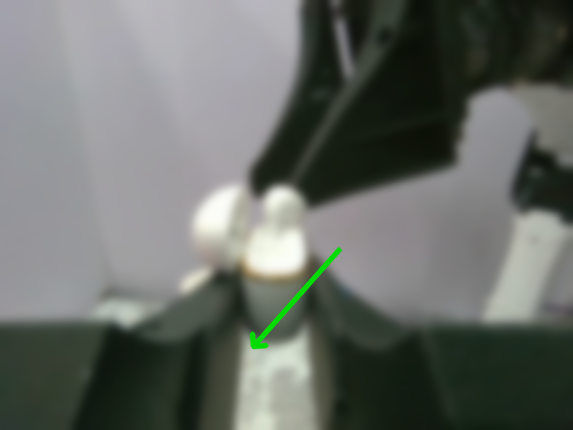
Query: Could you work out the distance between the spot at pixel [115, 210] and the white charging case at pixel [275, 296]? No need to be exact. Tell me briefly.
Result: I get 0.82 metres.
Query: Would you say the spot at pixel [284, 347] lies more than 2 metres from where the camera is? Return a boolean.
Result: False
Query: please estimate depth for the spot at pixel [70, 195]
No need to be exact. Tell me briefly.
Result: The depth is 0.76 metres.
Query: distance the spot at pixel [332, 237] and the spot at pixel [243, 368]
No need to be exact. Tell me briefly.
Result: ~0.31 metres
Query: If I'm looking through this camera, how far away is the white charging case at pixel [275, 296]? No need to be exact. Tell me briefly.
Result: I'd say 0.11 metres.
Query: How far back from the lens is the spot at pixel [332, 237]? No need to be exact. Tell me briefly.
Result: 0.74 metres from the camera.
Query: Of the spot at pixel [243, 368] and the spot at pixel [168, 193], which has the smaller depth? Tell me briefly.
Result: Pretty sure it's the spot at pixel [243, 368].
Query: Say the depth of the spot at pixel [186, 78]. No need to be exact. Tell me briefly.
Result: It's 0.69 metres away.
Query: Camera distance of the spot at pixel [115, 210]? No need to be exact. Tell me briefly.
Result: 0.83 metres from the camera.
